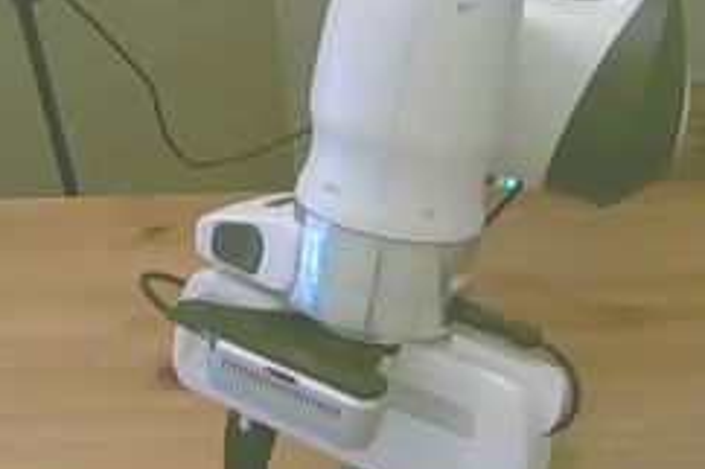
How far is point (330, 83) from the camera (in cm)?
47.4
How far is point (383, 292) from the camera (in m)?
0.490
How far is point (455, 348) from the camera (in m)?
0.511
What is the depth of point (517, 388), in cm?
49.5
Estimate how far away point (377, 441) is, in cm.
53.4
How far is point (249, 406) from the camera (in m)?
0.571
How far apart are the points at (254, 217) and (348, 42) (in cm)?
10.7
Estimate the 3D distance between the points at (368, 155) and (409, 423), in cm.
12.9
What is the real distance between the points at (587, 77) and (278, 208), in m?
0.159
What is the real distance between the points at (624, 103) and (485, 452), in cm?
17.4
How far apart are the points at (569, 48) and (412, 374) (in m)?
0.170
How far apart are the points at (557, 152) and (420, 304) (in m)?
0.108
